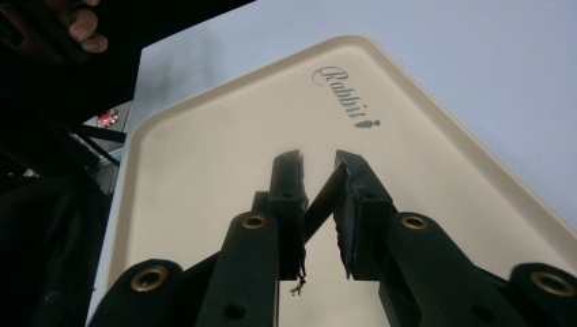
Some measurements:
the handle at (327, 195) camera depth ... 3.8 inches
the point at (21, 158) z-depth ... 18.7 inches
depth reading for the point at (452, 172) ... 7.5 inches
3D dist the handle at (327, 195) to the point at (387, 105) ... 6.9 inches
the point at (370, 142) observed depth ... 8.9 inches
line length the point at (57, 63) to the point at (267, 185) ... 12.0 inches
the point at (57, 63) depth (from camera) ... 13.4 inches
